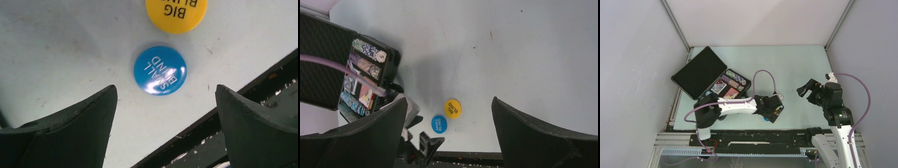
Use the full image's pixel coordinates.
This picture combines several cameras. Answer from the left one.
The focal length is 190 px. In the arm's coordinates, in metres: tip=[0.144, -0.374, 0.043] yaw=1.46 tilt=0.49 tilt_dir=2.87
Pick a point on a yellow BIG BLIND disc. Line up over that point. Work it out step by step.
Yellow BIG BLIND disc: pixel (176, 1)
Going straight down, the gripper lands at: (163, 75)
Gap right in the image ≈ 0.011 m
Gap up in the image ≈ 0.066 m
Image right, in the arm's axes = (cos(yaw), sin(yaw)) = (cos(1.46), sin(1.46)) = (0.111, 0.994)
Image up, in the arm's axes = (-sin(yaw), cos(yaw)) = (-0.994, 0.111)
Move = gap right × image right + gap up × image up = 0.011 × (0.111, 0.994) + 0.066 × (-0.994, 0.111) = (-0.064, 0.018) m
Goal = tip + move = (0.144, -0.374) + (-0.064, 0.018) = (0.080, -0.356) m
Distance to move = √((-0.064)² + 0.018²) = 0.066 m
Lined up before the move (within 0.02 m)? 0.066 ≥ 0.02, so no
